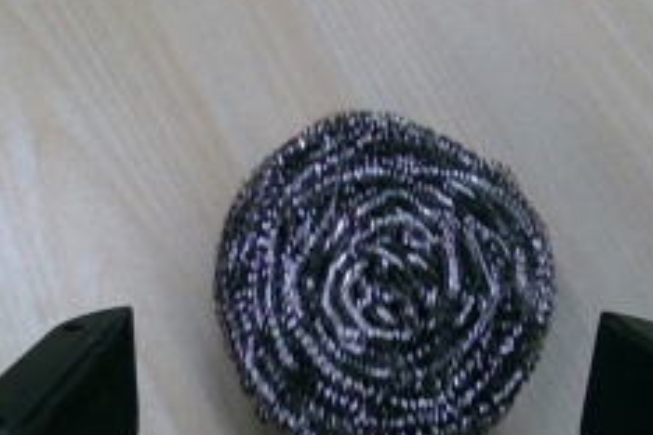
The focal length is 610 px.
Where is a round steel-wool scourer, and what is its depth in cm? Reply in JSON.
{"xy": [386, 263], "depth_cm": 9.7}
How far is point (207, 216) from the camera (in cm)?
13.9
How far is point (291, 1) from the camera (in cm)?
14.6
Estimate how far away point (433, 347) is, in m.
0.097
